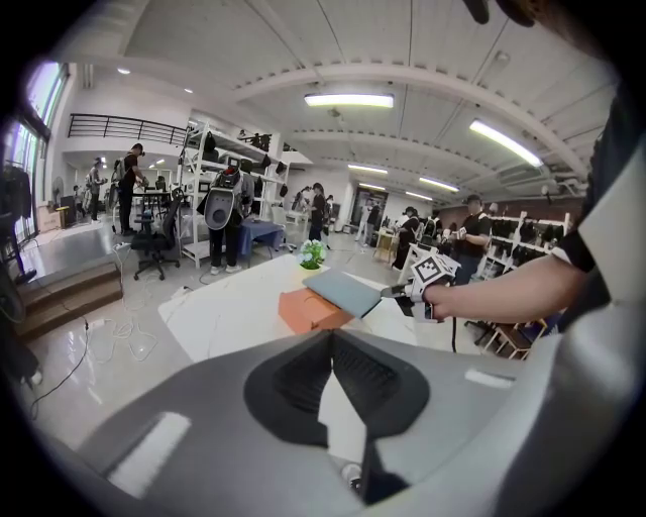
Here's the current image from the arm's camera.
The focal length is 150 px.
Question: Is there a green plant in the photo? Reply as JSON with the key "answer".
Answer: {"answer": "yes"}

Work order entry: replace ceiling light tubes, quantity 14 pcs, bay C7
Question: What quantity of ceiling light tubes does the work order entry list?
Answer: 14 pcs

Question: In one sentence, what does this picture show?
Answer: It shows a gripper's wide-angle view of a white table with a few objects on it, in a large bright workspace where several people are standing.

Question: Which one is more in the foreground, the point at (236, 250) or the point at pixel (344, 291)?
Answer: point at pixel (344, 291)

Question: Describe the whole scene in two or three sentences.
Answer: A fisheye view looks past a grey and black gripper toward a white table holding a small potted plant, an orange item and a grey-blue flat item. An arm reaches in from the right, with a device carrying a black-and-white square marker near the hand. Behind, several people stand and work in a bright, white-ceilinged room with shelving and strip lights.

